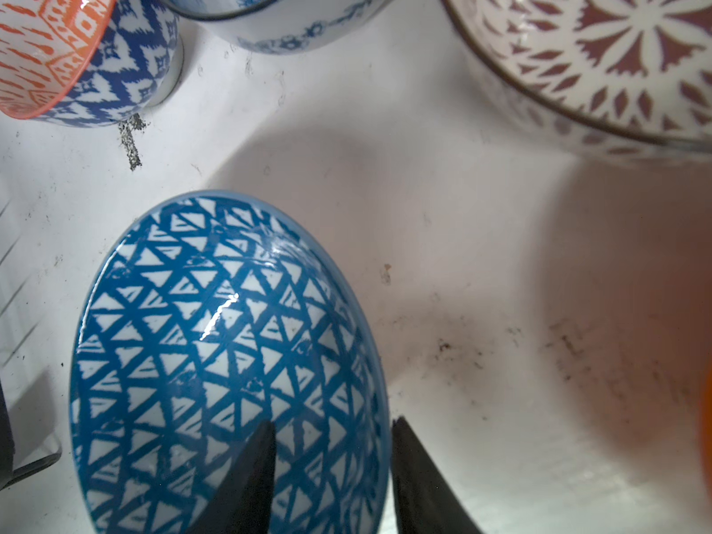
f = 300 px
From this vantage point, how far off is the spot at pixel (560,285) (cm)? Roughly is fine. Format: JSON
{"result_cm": 11}

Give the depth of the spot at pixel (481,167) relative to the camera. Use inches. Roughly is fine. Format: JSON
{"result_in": 5}

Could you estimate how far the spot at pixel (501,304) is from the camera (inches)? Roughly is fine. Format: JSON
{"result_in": 4}

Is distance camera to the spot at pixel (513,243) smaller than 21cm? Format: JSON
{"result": true}

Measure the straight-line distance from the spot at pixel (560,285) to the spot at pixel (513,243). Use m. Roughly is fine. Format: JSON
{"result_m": 0.02}

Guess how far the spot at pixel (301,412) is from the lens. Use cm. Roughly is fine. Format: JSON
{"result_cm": 12}

